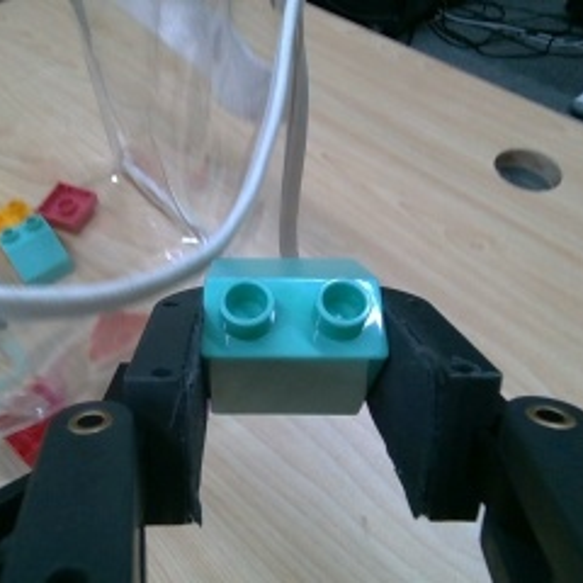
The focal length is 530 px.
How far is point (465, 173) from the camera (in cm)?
40.0
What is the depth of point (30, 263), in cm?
33.0
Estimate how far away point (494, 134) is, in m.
0.43
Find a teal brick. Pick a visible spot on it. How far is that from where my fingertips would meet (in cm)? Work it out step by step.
Where the fingertips would meet: at (283, 332), depth ≈ 11.2 cm
Teal brick: at (30, 244), depth ≈ 32.9 cm
Forward = object depth - fingertip depth = 32.9 - 11.2 = 21.7 cm
Right of the fingertips ≈ -14.1 cm
Down from the fingertips ≈ -3.9 cm
Total distance = √(forward² + right² + down²) = √(21.7² + (-14.1)² + (-3.9)²) = 26.2 cm
